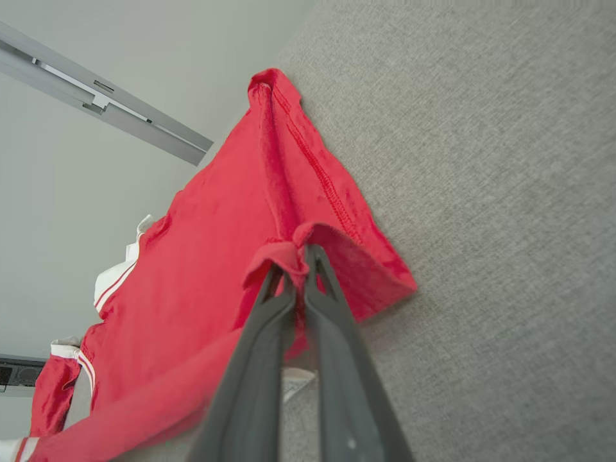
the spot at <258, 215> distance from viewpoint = 23 centimeters.
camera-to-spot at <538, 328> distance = 11 centimeters.
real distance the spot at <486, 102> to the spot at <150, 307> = 32 centimeters.
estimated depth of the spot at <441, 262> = 14 centimeters.
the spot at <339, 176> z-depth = 18 centimeters.
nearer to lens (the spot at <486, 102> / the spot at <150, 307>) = The spot at <486, 102>.
